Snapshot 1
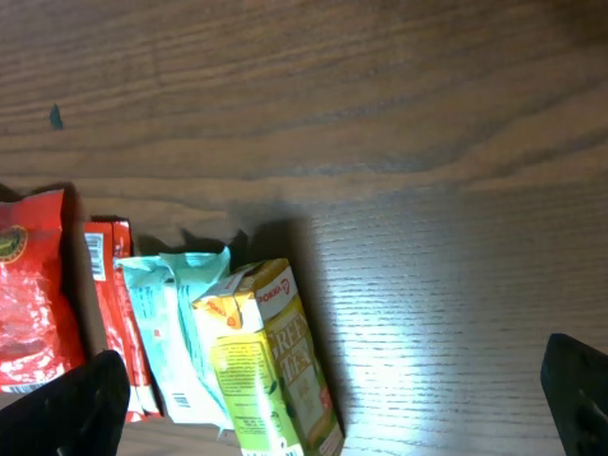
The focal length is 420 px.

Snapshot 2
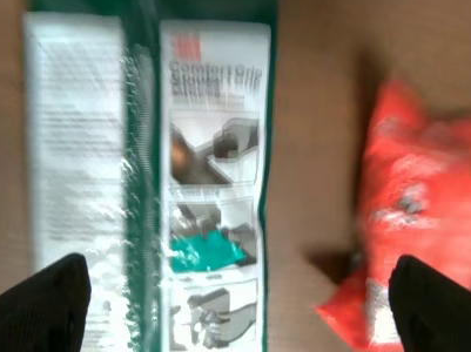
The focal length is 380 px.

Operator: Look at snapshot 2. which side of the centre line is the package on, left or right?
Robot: Left
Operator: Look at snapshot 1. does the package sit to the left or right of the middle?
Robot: Left
